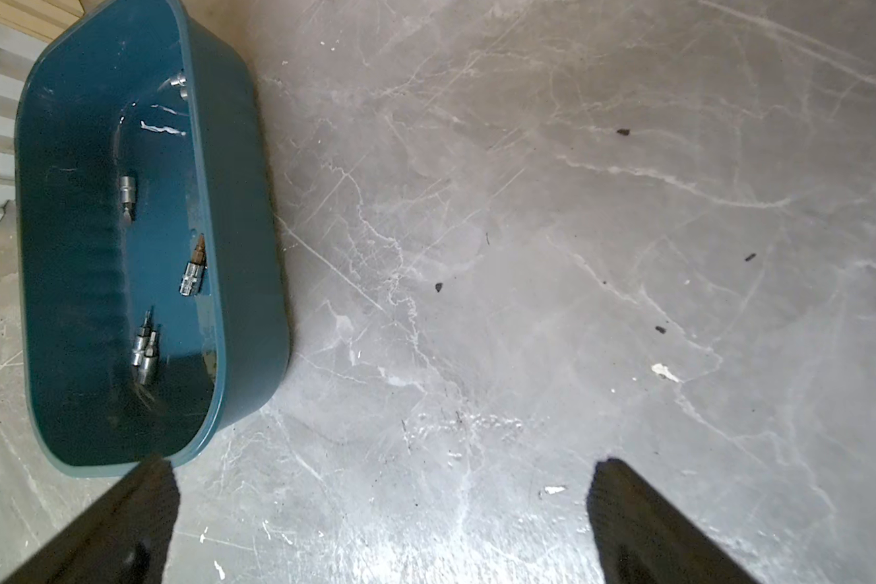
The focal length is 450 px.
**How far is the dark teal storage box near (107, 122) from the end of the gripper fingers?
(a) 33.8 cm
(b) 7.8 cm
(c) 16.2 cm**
(a)

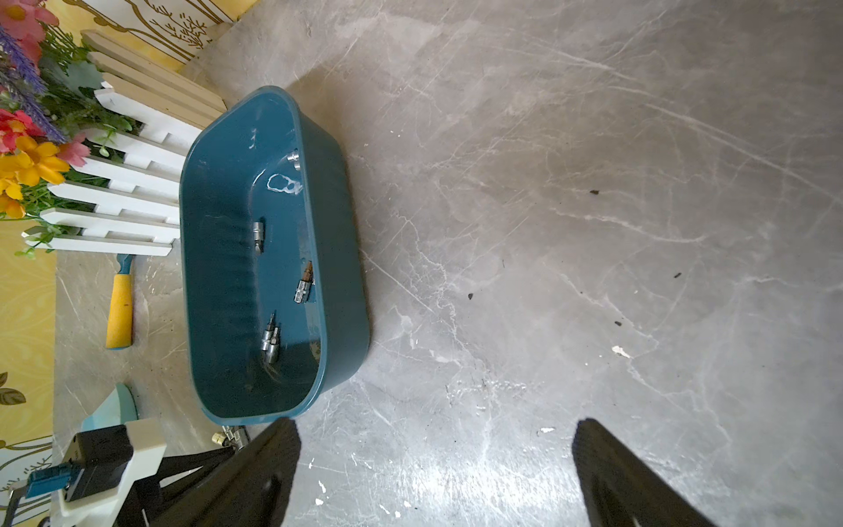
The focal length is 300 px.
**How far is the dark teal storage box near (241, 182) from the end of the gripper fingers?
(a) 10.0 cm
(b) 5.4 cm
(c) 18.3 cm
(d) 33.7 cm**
(d)

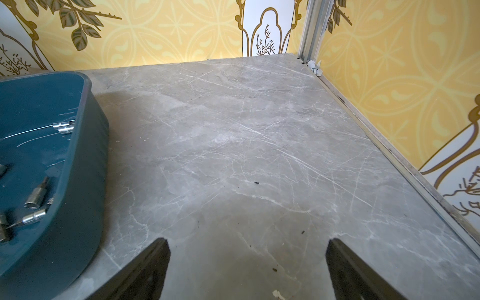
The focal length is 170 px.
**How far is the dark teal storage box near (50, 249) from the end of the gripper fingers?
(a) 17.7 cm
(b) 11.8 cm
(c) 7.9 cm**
(b)

